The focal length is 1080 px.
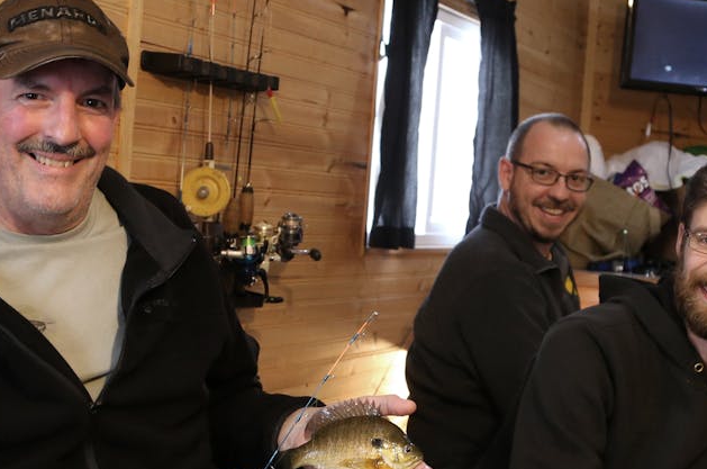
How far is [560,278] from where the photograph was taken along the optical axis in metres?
2.85

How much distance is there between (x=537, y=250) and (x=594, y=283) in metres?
1.47

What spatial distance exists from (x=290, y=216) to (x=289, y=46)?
51 centimetres

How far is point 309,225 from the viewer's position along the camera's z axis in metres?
3.37

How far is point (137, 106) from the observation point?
2.68 metres

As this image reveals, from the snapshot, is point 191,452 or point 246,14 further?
point 246,14

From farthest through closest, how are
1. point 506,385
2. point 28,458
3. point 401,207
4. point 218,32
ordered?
point 401,207, point 218,32, point 506,385, point 28,458

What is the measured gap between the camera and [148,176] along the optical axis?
9.02 ft

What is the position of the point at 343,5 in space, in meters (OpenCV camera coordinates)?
(-0.02, -0.70, 3.38)

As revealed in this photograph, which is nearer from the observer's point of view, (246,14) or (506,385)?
(506,385)

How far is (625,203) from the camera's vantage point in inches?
174

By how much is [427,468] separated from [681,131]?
3.78 m

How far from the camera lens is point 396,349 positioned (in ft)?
12.8

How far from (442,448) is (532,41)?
2513 millimetres

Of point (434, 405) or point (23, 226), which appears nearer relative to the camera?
point (23, 226)

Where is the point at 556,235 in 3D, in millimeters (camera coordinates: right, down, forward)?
(586, 2, 3060)

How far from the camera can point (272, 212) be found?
3183 mm

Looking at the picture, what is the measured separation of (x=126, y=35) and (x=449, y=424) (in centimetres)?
116

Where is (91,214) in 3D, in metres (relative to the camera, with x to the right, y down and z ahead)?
(-0.43, -0.03, 1.87)

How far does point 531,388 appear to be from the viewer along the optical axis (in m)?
1.87

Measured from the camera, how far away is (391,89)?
358cm

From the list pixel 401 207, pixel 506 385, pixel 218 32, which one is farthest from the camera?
pixel 401 207

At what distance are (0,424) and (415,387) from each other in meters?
1.17
